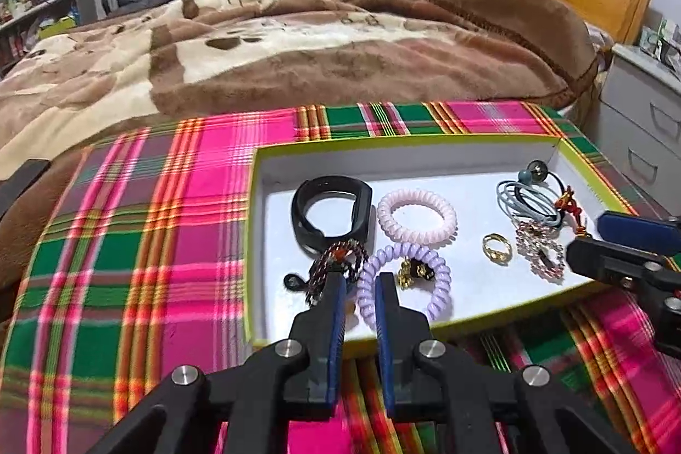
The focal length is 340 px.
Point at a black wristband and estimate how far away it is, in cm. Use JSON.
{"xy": [311, 239], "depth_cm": 20.5}
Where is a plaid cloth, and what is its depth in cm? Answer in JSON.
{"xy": [130, 291], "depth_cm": 17.5}
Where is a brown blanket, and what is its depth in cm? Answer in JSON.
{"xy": [283, 33], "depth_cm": 69.6}
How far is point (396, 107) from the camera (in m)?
0.36
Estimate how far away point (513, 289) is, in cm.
19.9
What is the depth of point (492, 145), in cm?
28.2
